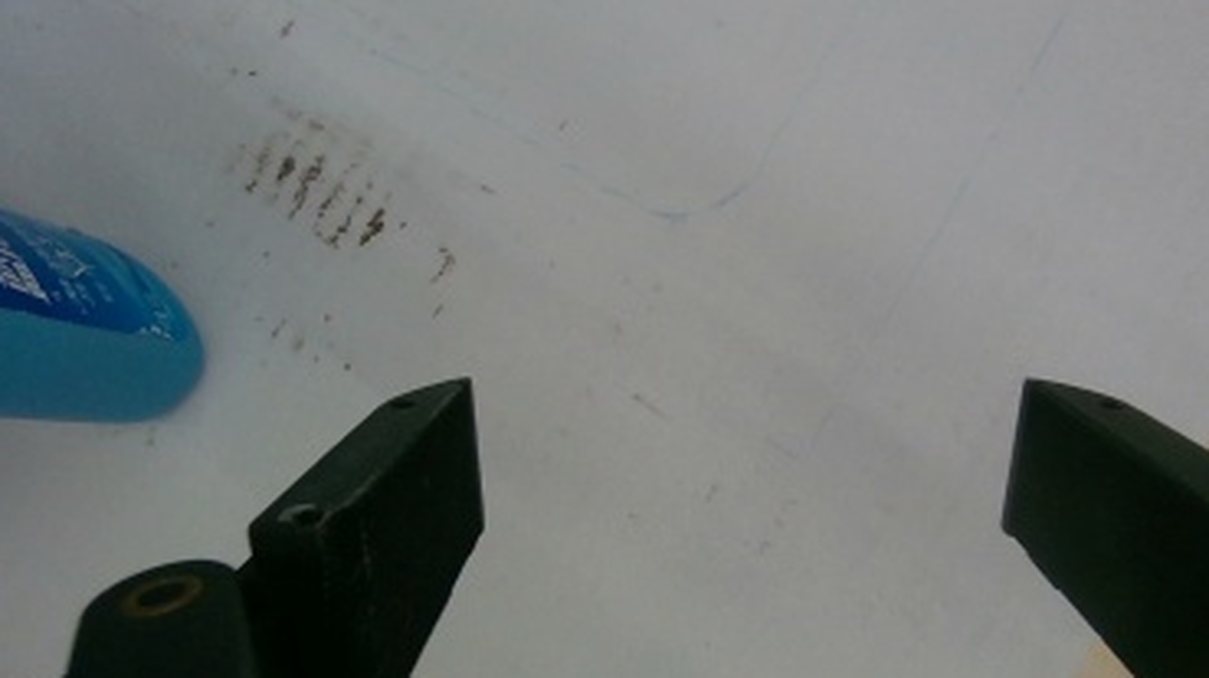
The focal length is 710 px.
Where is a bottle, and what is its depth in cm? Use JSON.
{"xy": [67, 342], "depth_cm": 21.8}
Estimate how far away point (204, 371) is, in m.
0.277
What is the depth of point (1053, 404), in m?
0.090
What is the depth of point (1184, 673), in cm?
7.1
